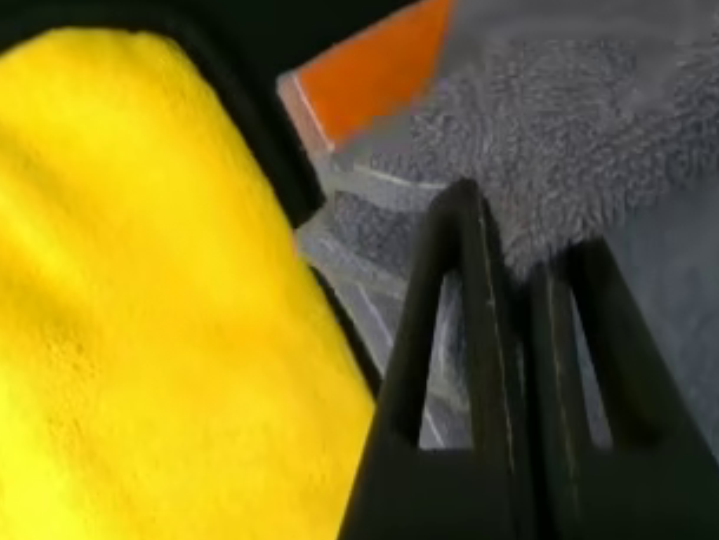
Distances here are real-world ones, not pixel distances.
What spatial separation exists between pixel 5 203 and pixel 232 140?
0.216ft

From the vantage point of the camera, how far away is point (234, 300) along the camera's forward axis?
0.210m

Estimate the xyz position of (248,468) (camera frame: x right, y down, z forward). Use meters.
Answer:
(-0.029, 0.053, 0.211)

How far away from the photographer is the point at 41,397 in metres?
0.218

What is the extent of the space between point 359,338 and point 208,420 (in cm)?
4.7

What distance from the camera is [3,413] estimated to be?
8.65 inches

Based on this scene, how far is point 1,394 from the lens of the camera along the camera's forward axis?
220mm

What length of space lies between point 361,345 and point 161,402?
57mm

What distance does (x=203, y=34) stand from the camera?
21.1 centimetres

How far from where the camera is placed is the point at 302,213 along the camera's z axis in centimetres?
20.8

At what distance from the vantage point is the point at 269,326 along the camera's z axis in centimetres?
20.9

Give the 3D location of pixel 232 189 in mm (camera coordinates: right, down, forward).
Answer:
(-34, -22, 209)

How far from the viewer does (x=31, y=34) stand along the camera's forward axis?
0.218 m

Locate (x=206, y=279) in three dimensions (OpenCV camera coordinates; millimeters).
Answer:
(-41, 2, 211)

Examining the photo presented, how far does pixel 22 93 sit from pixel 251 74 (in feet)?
0.211

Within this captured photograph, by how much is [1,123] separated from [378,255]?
143 millimetres

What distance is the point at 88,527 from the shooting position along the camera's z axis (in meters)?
0.217
